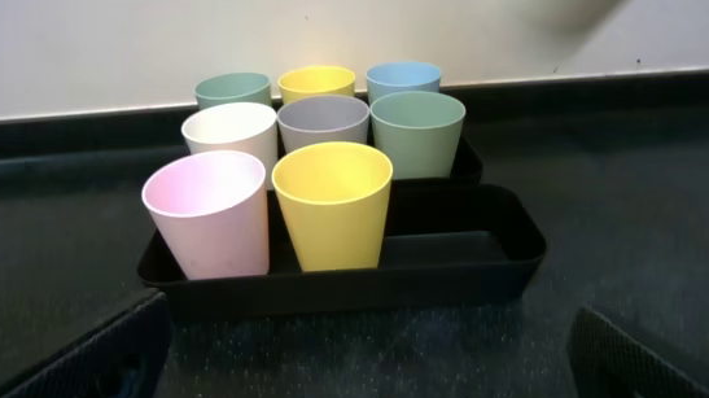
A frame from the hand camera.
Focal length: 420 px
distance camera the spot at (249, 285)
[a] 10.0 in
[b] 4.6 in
[a] 10.0 in
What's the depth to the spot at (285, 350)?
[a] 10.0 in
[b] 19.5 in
[a] 10.0 in
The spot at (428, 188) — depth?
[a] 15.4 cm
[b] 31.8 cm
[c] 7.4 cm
[b] 31.8 cm
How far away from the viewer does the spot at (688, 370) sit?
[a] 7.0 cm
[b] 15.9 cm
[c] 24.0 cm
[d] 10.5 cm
[a] 7.0 cm
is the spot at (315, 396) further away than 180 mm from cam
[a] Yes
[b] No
[a] Yes
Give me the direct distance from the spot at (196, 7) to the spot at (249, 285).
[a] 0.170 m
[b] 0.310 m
[b] 0.310 m
